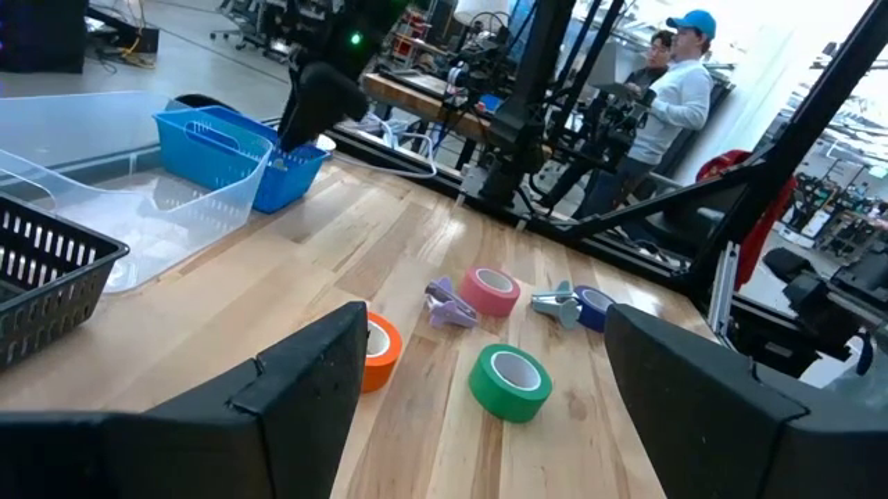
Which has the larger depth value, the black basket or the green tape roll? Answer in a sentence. The green tape roll is the more distant one.
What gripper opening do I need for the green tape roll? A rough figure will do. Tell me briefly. 6 cm
